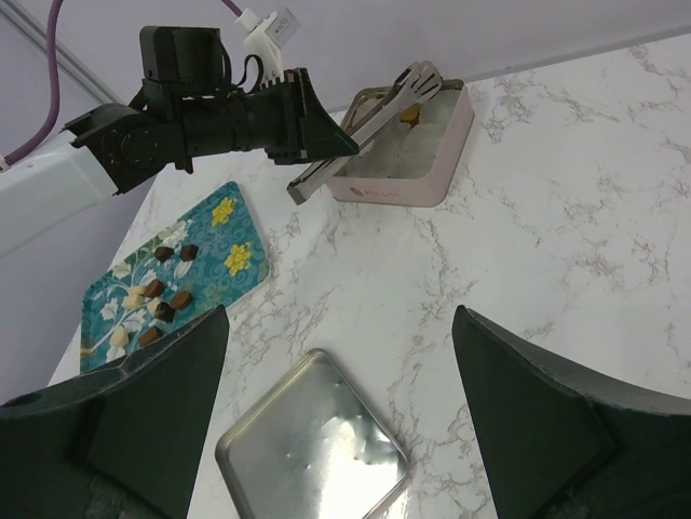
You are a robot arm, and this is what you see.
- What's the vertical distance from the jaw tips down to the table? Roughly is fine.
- To bring its tips level with the table, the hand must descend 319 millimetres.
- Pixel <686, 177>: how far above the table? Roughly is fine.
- Measured up from the table, pixel <686, 177> is at 0 millimetres.
